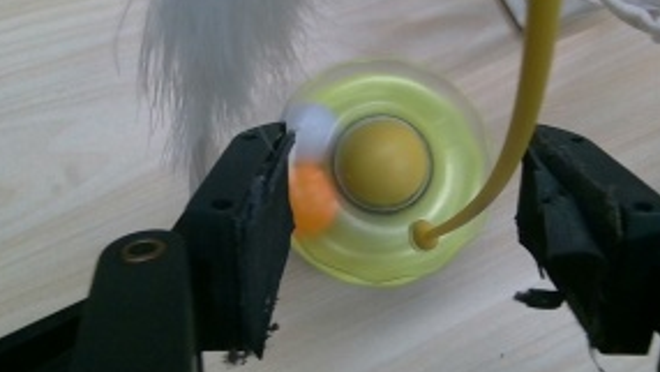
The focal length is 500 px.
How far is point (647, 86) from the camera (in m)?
0.278
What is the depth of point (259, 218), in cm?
8.0
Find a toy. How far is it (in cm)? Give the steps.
Location: (386, 172)
Endpoints: (379, 60), (396, 286)
Size in pixels = √((396 - 379)² + (286 - 60)²) = 227 px
True size ≈ 8.8 cm
Depth = focal length × true size / size in pixels = 500 × 8.8 / 227 = 19.4 cm
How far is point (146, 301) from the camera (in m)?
0.060
